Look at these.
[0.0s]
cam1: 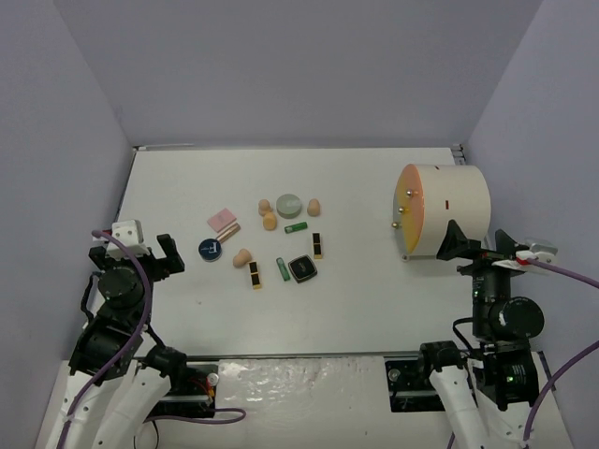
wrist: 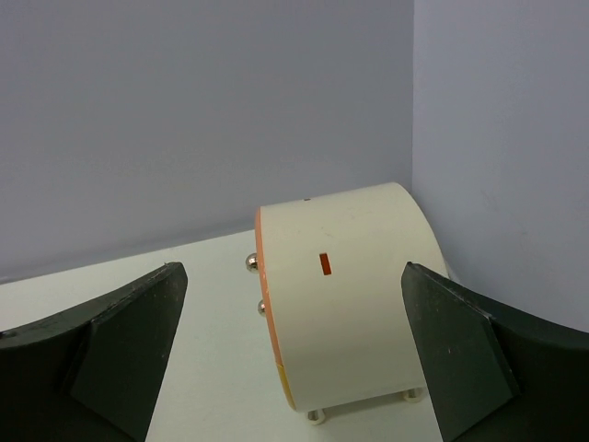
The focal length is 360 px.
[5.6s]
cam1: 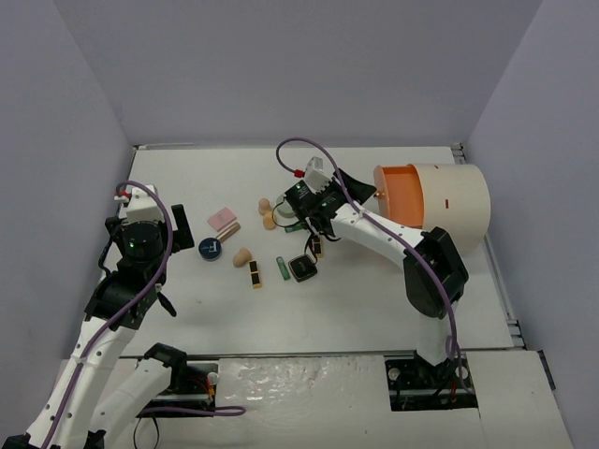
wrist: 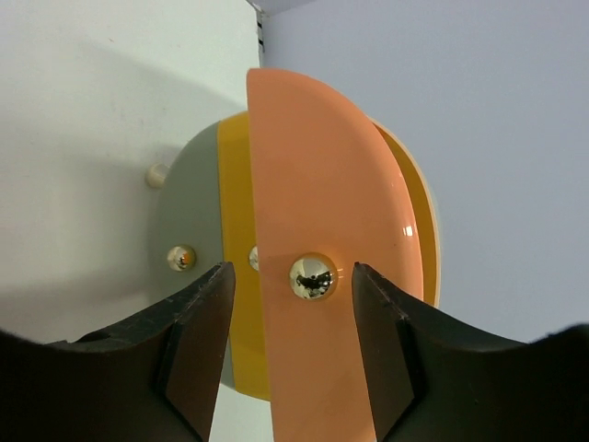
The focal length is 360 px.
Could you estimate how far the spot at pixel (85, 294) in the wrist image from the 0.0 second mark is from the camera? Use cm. 72
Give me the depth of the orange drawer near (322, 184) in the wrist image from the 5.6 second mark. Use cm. 16
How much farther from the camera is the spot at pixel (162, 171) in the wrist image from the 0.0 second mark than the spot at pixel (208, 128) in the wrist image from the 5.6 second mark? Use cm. 44
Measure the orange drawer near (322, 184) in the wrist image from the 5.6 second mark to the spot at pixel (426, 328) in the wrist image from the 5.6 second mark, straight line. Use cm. 9
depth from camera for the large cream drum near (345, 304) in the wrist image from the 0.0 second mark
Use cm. 32
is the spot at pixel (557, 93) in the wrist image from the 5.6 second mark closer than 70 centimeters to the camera yes
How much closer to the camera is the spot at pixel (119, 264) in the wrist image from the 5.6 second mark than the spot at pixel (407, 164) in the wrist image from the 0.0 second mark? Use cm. 48
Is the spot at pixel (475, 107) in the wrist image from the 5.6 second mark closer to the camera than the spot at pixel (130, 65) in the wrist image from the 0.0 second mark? yes
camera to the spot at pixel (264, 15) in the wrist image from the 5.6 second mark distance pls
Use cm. 62
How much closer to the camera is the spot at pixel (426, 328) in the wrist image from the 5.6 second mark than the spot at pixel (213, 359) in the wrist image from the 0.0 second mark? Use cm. 47
